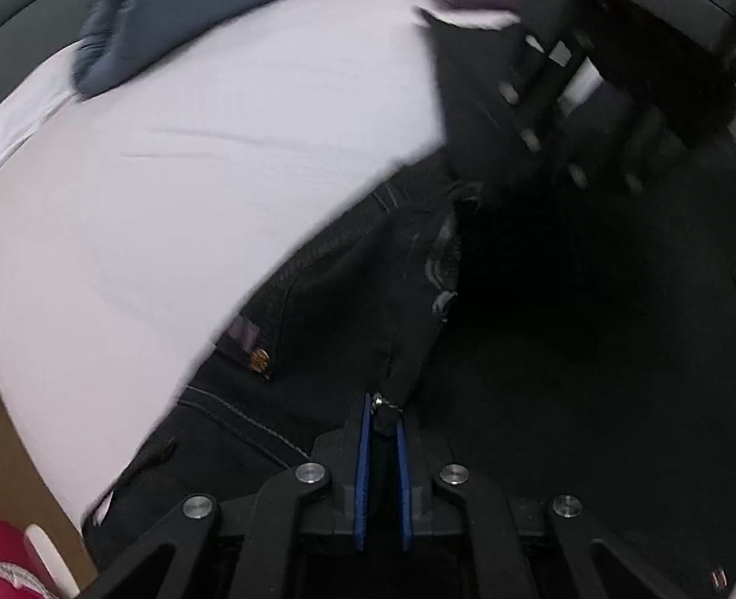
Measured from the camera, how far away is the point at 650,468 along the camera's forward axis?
4.54 inches

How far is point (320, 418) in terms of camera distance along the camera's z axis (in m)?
0.138

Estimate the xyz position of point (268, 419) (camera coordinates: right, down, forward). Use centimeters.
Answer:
(-4.1, 4.8, 14.2)

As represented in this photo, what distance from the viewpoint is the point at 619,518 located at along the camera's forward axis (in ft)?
0.361

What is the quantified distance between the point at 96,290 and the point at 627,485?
35.7cm

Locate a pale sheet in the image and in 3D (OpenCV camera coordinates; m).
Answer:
(188,172), at (-0.163, -0.115, 0.294)

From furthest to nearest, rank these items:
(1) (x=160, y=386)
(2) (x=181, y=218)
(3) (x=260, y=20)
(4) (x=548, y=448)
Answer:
(3) (x=260, y=20)
(2) (x=181, y=218)
(1) (x=160, y=386)
(4) (x=548, y=448)

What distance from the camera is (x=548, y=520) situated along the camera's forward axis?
0.199ft

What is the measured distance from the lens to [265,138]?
300mm

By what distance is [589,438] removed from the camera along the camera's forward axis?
0.415ft

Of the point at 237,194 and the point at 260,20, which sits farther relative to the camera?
the point at 260,20

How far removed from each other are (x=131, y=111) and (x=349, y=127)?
0.392 meters

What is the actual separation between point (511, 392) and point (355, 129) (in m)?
0.241

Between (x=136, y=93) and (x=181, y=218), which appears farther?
(x=136, y=93)

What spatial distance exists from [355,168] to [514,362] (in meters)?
0.178

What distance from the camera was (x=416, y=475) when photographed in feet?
0.255

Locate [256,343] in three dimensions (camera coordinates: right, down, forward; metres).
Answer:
(-0.049, 0.019, 0.159)

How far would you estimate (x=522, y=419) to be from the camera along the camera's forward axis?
0.135m

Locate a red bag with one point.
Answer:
[1,564]
